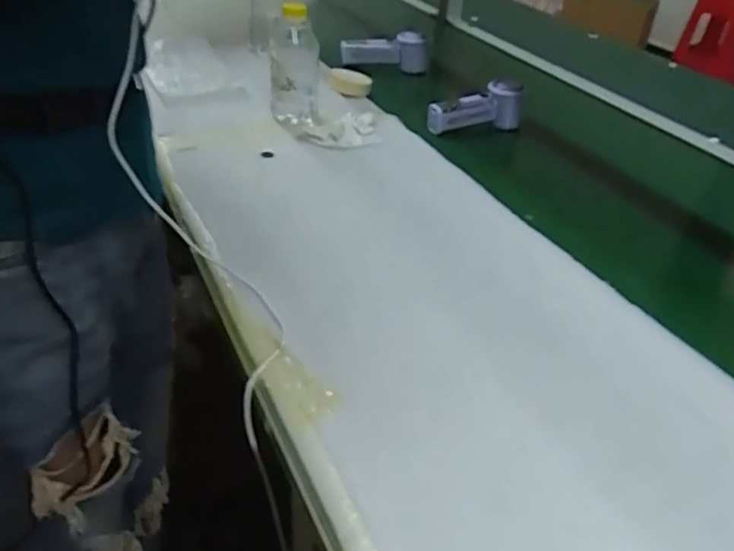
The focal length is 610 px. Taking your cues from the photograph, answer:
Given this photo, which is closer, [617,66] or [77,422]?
[77,422]

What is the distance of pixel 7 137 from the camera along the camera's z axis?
15.82 inches

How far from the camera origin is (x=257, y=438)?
1.521 ft

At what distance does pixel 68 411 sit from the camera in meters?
0.493

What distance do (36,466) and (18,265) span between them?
15.5cm

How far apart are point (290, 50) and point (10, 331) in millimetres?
561

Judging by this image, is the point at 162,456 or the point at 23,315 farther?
the point at 162,456

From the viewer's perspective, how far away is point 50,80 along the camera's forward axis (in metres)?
0.411

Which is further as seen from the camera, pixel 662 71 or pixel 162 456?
pixel 662 71

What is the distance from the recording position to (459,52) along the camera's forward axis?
1254 mm

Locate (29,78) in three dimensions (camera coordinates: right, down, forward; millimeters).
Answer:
(-220, -129, 403)

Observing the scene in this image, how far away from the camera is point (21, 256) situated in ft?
1.384

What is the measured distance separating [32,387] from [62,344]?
1.40 inches

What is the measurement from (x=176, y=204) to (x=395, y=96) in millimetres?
594

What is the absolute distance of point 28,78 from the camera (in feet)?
1.316

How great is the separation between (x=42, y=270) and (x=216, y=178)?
0.329 meters

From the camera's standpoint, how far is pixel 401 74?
42.48 inches

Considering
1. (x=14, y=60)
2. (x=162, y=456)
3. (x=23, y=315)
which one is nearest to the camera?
(x=14, y=60)

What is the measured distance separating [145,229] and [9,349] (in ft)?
0.465

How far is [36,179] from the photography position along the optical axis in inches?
16.50

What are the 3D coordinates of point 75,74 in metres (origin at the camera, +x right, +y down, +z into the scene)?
(-0.203, -0.140, 0.430)

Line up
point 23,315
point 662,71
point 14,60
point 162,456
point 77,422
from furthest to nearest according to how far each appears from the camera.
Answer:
1. point 662,71
2. point 162,456
3. point 77,422
4. point 23,315
5. point 14,60

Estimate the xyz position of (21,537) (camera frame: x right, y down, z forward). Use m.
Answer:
(-0.286, 0.217, 0.523)
